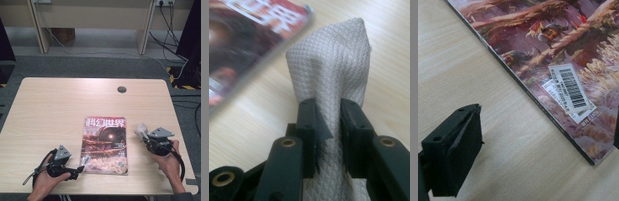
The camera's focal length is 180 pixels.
How far is the spot at pixel <483, 47> from where the picture was taken? Answer: The depth is 14.9 centimetres.
The white barcode sticker at <570, 89> further away than the spot at pixel <538, 193>? Write 1 for yes and 0 for no. Answer: 1
For the log: distance between the white barcode sticker at <570, 89> and the spot at pixel <585, 44>? Answer: Around 4.9 centimetres.
